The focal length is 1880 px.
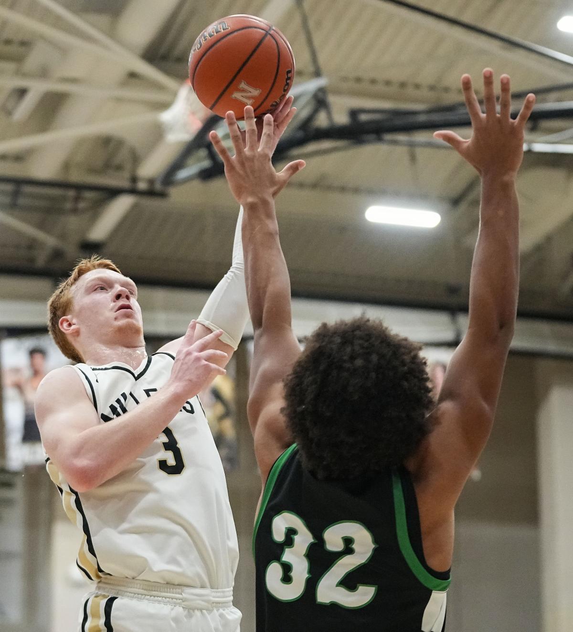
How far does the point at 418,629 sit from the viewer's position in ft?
12.3

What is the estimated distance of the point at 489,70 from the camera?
4.14 m

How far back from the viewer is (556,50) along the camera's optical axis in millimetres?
19009

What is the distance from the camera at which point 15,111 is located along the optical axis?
18533 millimetres

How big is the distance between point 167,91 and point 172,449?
1313cm

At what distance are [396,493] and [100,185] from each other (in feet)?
56.4

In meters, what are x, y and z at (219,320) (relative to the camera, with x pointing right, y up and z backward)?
(-0.21, -0.01, -6.03)

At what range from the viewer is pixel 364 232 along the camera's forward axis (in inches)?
954

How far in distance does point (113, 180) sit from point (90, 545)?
17.4m

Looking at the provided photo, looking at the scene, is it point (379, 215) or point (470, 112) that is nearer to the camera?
point (470, 112)

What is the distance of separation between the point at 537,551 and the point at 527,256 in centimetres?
403

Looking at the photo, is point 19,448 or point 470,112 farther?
point 19,448

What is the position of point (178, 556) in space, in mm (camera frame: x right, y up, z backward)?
(-295, -657, -5148)

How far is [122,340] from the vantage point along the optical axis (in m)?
5.94

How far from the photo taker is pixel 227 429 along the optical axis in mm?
21468

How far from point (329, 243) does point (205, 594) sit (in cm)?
1944

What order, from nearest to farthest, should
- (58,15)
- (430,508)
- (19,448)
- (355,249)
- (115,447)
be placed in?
(430,508) < (115,447) < (58,15) < (19,448) < (355,249)

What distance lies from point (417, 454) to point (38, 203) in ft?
64.5

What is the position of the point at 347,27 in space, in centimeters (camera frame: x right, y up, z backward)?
(58, 274, -1784)

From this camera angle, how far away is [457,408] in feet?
12.5

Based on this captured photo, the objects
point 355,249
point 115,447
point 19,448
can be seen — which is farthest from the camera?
point 355,249

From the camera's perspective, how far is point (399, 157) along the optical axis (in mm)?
22897

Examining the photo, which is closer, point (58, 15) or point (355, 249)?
point (58, 15)
